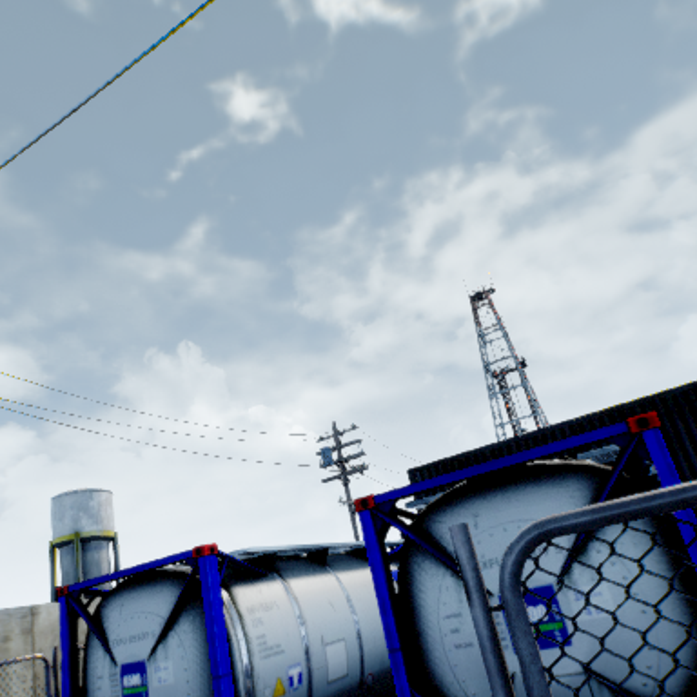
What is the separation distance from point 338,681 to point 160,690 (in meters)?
2.80

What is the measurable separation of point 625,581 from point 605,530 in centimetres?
43

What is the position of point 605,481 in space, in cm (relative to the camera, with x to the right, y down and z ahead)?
(222, 120, 507)

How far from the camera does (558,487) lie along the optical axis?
5.34 m

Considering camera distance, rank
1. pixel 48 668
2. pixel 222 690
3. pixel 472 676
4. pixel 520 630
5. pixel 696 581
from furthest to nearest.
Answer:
pixel 48 668
pixel 222 690
pixel 472 676
pixel 696 581
pixel 520 630

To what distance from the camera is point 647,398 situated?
18.1 meters

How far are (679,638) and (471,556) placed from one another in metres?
3.94

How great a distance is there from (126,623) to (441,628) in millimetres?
4457

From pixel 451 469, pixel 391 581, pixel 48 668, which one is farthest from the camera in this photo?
pixel 451 469

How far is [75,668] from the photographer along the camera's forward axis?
7702 mm

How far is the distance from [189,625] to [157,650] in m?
0.55

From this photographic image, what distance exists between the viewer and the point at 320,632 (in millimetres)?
8315

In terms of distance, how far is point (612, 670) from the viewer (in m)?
4.62

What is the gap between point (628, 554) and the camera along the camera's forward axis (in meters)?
4.87

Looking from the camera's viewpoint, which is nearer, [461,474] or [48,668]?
[461,474]

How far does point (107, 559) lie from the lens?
3885cm

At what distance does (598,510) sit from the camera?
1.65 metres

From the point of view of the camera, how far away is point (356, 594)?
968cm

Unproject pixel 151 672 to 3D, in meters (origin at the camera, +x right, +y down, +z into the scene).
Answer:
(-2.47, 4.10, 6.87)

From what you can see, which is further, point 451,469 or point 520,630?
point 451,469

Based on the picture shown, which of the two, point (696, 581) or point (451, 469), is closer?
point (696, 581)

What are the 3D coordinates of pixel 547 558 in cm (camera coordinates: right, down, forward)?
(174, 189, 508)

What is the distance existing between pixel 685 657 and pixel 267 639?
4863mm
